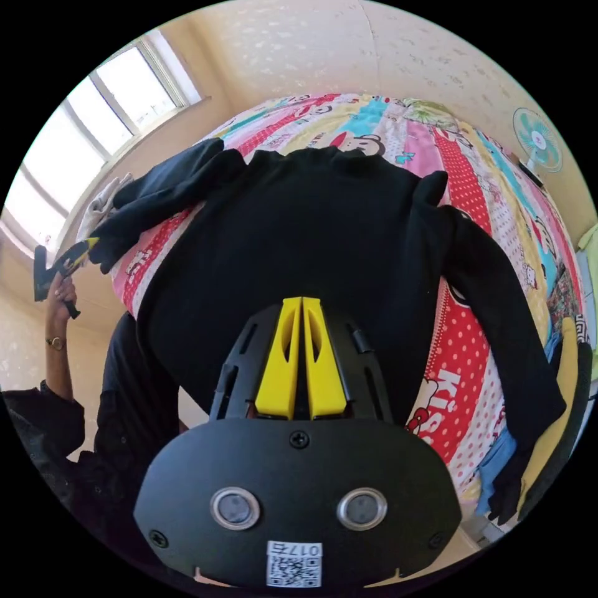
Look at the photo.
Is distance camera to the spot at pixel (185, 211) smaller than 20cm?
no
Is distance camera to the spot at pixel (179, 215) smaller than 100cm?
yes
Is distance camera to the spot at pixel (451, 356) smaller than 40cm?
yes
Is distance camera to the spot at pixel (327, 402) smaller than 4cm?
no
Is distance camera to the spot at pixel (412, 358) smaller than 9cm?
no
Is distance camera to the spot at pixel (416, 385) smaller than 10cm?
no
